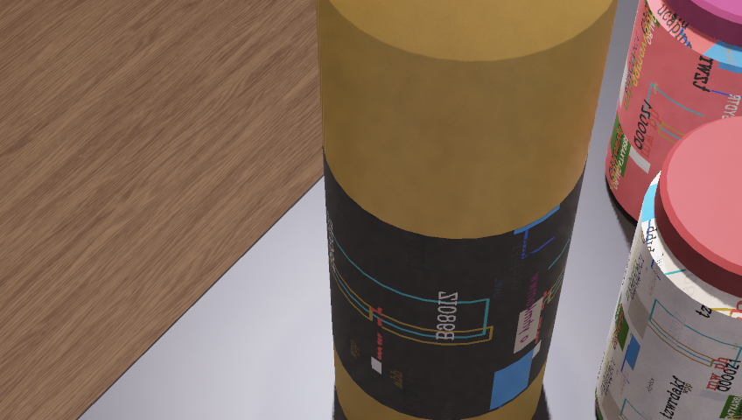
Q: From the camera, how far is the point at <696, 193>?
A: The point at <696, 193> has a depth from the camera of 41.6 cm.
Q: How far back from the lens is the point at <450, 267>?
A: The distance from the camera to the point at <450, 267> comes out to 40.4 cm.
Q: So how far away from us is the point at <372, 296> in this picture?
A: The photo places the point at <372, 296> at a depth of 43.4 cm.
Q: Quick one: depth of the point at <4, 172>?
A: The camera is separated from the point at <4, 172> by 174.6 cm.
